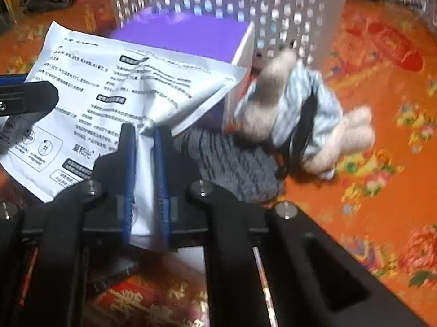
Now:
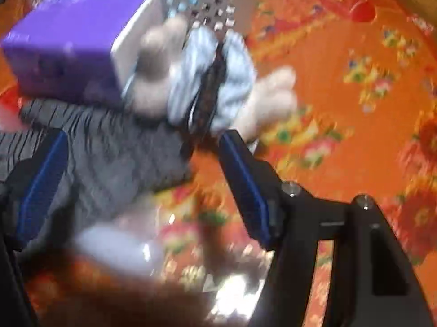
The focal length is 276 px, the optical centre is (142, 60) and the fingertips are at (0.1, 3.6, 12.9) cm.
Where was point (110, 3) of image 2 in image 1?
[198, 27]
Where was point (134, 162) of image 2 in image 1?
[237, 180]
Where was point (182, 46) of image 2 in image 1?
[289, 78]
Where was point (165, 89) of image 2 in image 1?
[274, 114]
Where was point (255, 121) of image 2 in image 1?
[339, 151]
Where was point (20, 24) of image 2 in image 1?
[118, 32]
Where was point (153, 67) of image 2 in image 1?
[271, 94]
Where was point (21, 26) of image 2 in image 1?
[121, 34]
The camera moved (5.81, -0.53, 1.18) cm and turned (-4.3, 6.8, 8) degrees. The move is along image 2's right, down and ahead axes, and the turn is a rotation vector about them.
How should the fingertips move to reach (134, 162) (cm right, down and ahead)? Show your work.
In image 1: (237, 180)
Lens distortion: too large to triangulate
Estimated depth ≈ 16.6 cm
Right of the camera ≈ -0.5 cm
Down from the camera ≈ 6.5 cm
From the fingertips = (right, down, depth) - fingertips = (-0.5, 6.5, 16.6) - (0.1, 3.6, 12.9) = (-0.6, 2.9, 3.7) cm
Between the fingers? no
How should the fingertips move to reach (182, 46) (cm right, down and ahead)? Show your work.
In image 1: (289, 78)
Lens distortion: too large to triangulate
Estimated depth ≈ 17.8 cm
Right of the camera = (x - centre x) · depth / focal length = (182 - 142) · 17.8 / 276 = 2.6 cm
Down from the camera = (y - centre y) · depth / focal length = (46 - 60) · 17.8 / 276 = -0.9 cm
From the fingertips = (right, down, depth) - fingertips = (2.6, -0.9, 17.8) - (0.1, 3.6, 12.9) = (2.5, -4.5, 4.9) cm
Between the fingers? no
